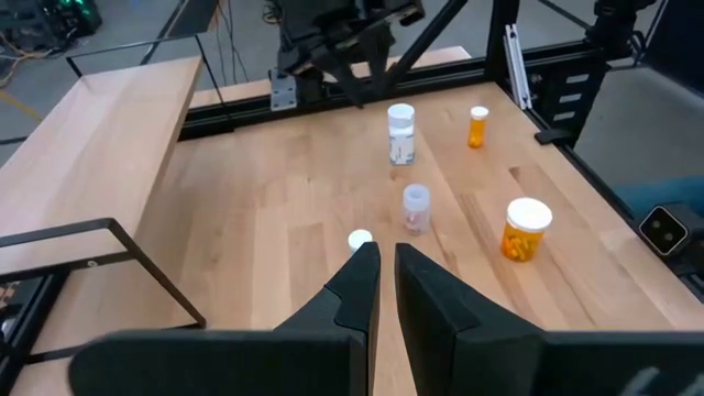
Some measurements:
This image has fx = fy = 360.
Q: what in-plane offset gets the end effector aligned with the white-capped bottle at column 402, row 111 in the wrist cam view
Give it in centimeters. Answer in a sentence.
A: Aiming the tool tip at the white-capped bottle at column 402, row 111 without moving forward requires 5.6 cm right and 0.3 cm up.
Q: Looking at the image, how far left or right of the fingertips is the white cap at column 529, row 213 (centimeters)? Answer in a sentence.
A: Relative to the jaws, the side-to-side position of the white cap at column 529, row 213 is 17.5 cm right.
Q: I'd like the distance from the camera to the white-capped bottle at column 402, row 111. Give it in centimeters. Answer in a sentence.
A: The camera sees the white-capped bottle at column 402, row 111 at a depth of 51.0 cm.
